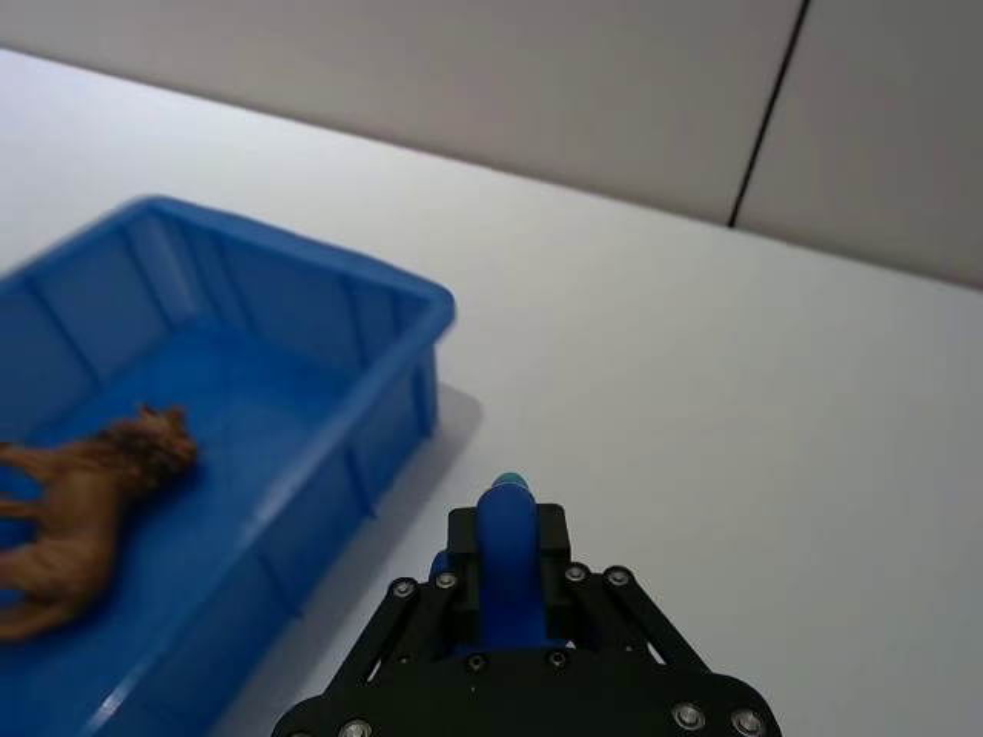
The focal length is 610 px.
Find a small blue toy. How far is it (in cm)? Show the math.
Pixel: (509, 570)
Opposite edges: (481, 561), (539, 559)
Size in the image = sqrt((539 - 481)^2 + (561 - 559)^2) = 58 px
Real size ≈ 1.5 cm
Depth = focal length * real size / size in the image = 610 * 1.5 / 58 = 15.8 cm
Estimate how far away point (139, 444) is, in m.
0.239
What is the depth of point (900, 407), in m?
0.296
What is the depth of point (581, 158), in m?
0.427
